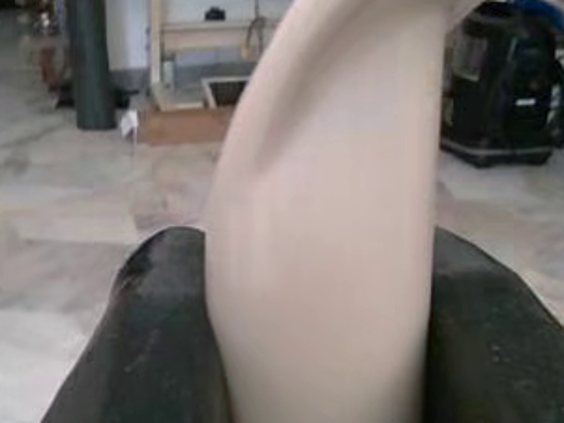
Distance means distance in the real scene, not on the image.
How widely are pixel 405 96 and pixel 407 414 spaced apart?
2.9cm

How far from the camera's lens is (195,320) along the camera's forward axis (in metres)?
0.070

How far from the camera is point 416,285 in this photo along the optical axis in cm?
6.6

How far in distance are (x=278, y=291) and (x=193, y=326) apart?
0.035 feet

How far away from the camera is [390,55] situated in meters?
0.061

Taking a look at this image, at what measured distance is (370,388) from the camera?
0.218ft

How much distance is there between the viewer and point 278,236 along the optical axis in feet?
0.206

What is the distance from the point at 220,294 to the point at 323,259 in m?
0.011

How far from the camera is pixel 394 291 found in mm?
65

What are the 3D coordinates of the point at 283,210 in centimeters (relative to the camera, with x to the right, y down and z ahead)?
(0.0, 0.0, 6.3)

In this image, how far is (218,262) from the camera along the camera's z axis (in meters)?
0.067

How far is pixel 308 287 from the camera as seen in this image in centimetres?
6.3

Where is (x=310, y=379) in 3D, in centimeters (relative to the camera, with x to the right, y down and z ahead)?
(0.2, 1.5, 6.5)

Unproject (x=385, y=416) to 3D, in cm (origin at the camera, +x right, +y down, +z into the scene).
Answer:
(0.9, 1.8, 6.8)

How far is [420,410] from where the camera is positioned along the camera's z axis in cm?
7.0
